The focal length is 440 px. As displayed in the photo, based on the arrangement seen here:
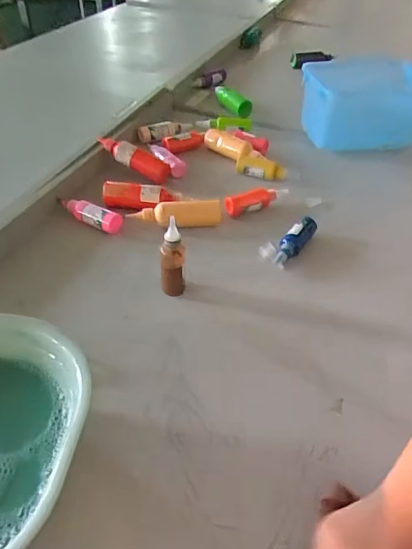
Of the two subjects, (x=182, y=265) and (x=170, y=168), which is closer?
(x=182, y=265)

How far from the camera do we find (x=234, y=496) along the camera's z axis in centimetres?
39.3

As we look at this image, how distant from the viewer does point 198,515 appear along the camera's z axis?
384mm

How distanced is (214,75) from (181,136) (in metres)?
0.288

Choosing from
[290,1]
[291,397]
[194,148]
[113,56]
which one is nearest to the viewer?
[291,397]

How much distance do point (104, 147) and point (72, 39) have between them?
77.5cm

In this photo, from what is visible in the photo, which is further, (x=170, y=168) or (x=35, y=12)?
(x=35, y=12)

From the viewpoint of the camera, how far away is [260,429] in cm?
44.2

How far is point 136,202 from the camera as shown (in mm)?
695

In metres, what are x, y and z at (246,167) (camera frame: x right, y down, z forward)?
(0.071, -0.191, 0.777)

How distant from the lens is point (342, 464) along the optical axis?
41.3 cm

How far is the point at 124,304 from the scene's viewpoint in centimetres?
54.8

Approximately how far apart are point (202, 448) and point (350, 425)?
15.2 cm

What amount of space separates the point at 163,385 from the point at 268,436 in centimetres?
12.2

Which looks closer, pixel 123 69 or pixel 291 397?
pixel 291 397

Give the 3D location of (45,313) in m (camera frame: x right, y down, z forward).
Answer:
(-0.196, 0.048, 0.534)

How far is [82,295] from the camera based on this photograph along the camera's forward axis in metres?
0.556

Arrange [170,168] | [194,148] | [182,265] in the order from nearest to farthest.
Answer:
[182,265]
[170,168]
[194,148]

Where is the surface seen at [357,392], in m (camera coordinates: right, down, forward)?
(0.164, 0.128, 0.473)

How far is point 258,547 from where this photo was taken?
1.194 ft

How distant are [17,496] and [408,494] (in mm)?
295

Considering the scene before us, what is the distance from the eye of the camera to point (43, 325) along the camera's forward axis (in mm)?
423

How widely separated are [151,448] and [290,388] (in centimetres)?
16.4
